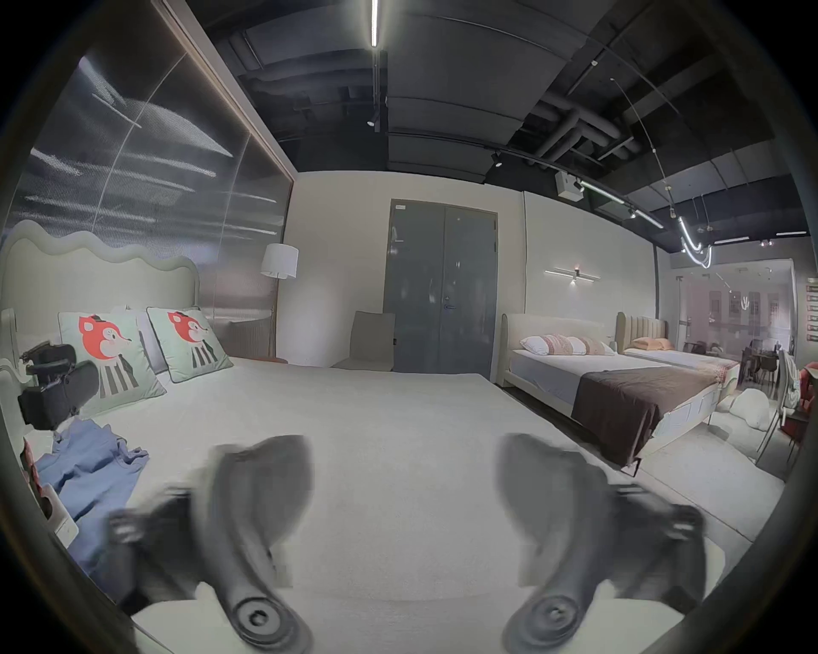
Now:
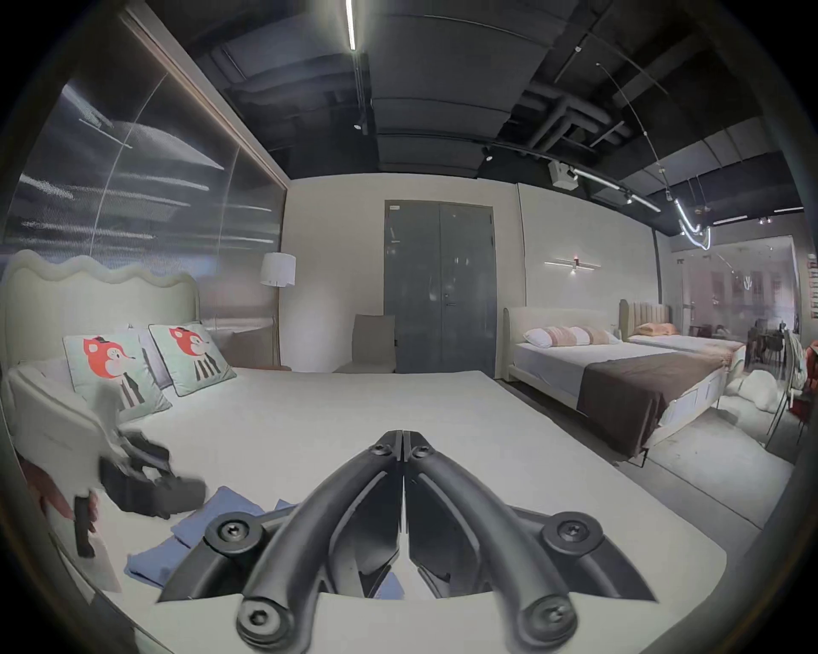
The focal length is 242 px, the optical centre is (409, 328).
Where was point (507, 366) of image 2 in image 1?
[502, 372]
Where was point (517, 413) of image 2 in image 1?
[518, 416]
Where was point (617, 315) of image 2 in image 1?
[613, 327]
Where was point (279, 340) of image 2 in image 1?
[275, 332]
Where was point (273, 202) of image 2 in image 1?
[279, 194]
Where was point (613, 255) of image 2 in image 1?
[614, 268]
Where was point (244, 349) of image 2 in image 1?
[241, 339]
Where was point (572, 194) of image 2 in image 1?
[577, 205]
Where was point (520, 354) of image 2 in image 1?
[517, 360]
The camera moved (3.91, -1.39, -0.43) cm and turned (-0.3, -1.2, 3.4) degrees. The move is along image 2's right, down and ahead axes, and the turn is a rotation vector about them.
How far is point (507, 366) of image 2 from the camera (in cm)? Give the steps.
Match in image 1: (502, 372)
Lens distortion: small
Without the rotation = (502, 372) rotated by (0.3, 1.2, -3.4) degrees = (510, 365)
Disparity in x = 510 - 507 = 3 px, too small to triangulate
Depth by eye ≈ 290.9 cm
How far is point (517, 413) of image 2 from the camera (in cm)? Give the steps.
Match in image 1: (518, 416)
Lens distortion: too large to triangulate
Depth by eye ≈ 77.8 cm
